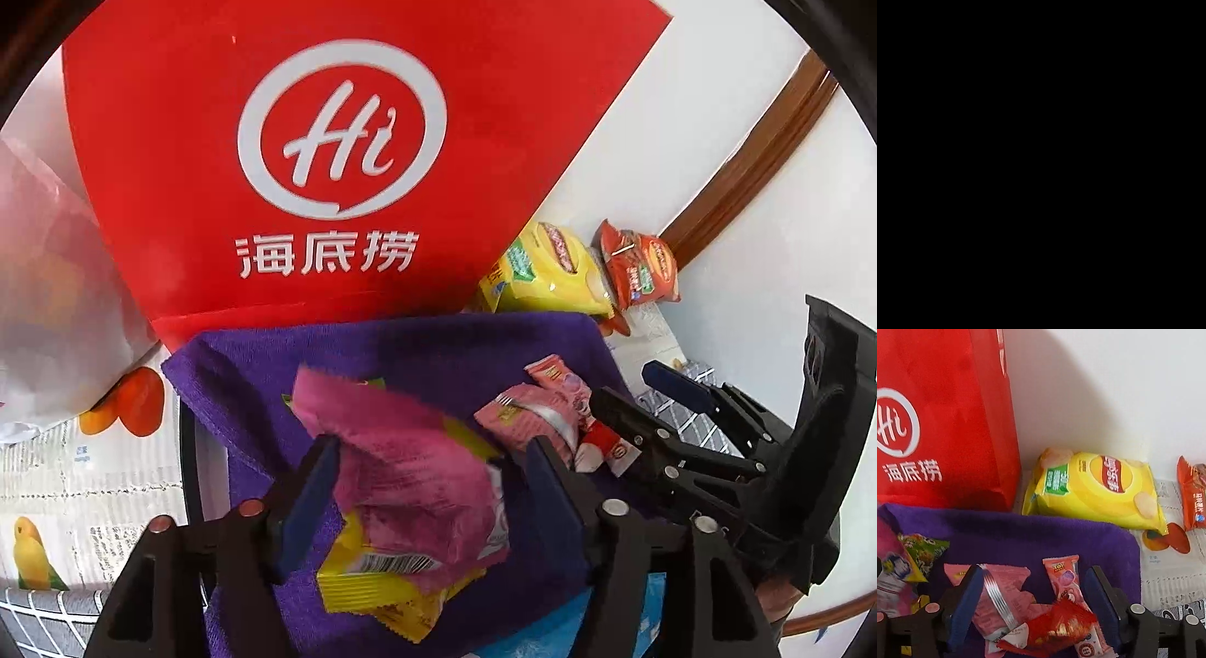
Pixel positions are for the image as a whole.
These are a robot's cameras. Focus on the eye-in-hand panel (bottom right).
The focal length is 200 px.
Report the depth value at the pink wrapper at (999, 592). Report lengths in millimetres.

137 mm

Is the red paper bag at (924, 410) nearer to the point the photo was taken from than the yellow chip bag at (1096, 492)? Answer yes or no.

yes

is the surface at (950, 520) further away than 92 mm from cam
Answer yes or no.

yes

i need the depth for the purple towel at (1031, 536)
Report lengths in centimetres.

21.6 cm

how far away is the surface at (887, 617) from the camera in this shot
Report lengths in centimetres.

5.3 cm

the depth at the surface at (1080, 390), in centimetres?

23.5 cm

